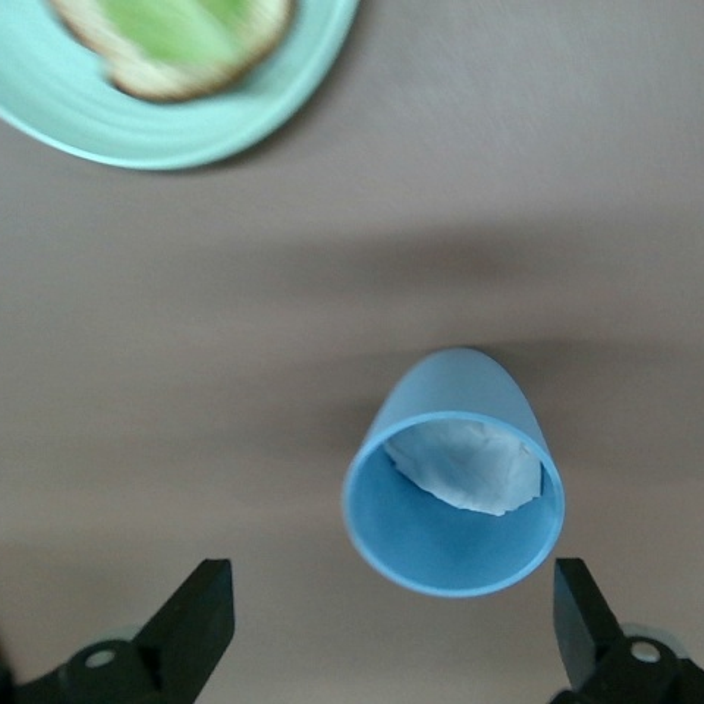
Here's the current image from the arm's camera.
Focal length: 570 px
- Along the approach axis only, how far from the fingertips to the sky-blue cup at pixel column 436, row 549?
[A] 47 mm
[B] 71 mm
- B
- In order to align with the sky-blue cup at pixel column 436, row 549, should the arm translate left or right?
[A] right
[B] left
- A
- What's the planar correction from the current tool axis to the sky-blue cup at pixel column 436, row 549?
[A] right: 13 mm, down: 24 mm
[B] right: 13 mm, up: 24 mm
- A
